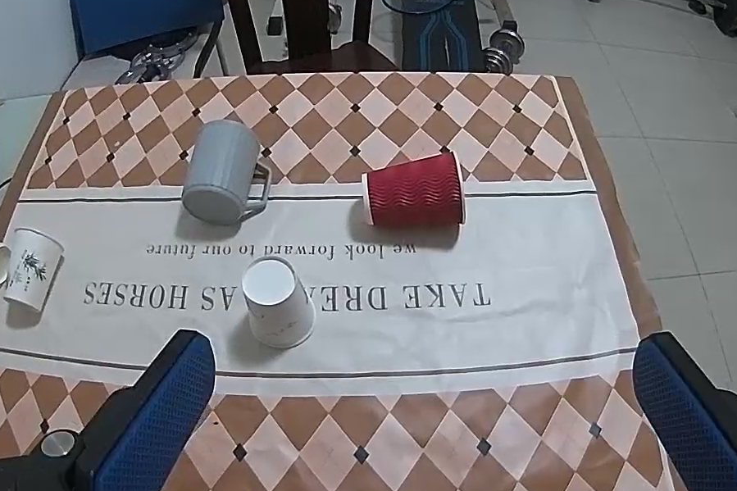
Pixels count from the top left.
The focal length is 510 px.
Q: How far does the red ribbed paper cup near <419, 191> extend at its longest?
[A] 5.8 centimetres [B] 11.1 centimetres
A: B
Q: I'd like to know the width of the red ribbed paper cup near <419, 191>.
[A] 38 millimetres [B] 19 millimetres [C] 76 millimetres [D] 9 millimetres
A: C
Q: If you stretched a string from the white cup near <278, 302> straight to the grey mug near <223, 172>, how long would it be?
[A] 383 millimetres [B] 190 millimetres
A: B
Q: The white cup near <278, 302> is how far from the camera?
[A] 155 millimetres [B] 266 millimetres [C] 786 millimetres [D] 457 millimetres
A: D
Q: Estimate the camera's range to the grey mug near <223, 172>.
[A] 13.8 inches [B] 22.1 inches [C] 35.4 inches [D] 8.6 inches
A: B
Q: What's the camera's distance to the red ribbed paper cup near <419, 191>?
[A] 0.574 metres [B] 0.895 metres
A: A
